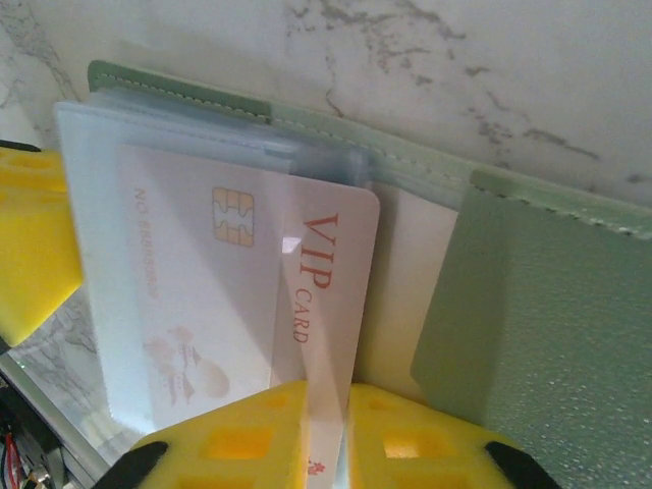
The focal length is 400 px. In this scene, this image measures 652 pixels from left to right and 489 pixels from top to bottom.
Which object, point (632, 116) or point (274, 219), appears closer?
point (632, 116)

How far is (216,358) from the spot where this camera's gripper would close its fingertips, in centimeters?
2.9

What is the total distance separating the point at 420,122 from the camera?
2.62 inches

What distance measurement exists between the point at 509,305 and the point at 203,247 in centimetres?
6.0

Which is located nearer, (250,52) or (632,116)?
(632,116)

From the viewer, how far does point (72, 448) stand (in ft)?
0.915

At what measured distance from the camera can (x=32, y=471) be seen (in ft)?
1.109

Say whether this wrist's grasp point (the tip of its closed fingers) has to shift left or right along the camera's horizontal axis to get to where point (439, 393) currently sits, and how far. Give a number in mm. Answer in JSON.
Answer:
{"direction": "right", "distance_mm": 22}

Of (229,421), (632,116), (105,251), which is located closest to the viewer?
(632,116)

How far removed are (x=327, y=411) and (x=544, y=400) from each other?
0.146 feet

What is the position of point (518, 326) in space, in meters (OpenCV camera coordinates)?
(0.031, 0.013, 0.065)

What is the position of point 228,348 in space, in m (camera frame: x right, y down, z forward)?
(-0.023, 0.024, 0.094)

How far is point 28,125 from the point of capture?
154mm

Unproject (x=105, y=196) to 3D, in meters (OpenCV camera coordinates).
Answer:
(-0.050, -0.012, 0.090)

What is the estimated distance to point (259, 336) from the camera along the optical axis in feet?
0.292

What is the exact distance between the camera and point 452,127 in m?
0.064

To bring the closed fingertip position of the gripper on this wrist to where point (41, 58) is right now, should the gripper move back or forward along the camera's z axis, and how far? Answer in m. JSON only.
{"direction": "forward", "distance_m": 0.039}

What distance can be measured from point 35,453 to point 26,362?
99 millimetres

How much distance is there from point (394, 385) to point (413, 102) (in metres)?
0.057

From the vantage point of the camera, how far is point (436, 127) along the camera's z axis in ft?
0.214

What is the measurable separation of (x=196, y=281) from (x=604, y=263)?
76mm

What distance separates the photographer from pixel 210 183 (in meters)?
0.078

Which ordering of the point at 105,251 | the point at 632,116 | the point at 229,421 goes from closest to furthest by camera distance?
the point at 632,116
the point at 229,421
the point at 105,251

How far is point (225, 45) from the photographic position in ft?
0.279

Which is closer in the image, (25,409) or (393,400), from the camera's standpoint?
(393,400)

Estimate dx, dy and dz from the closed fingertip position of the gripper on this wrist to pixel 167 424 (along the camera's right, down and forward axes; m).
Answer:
(-0.046, 0.014, 0.021)

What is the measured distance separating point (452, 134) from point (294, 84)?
1.30 inches
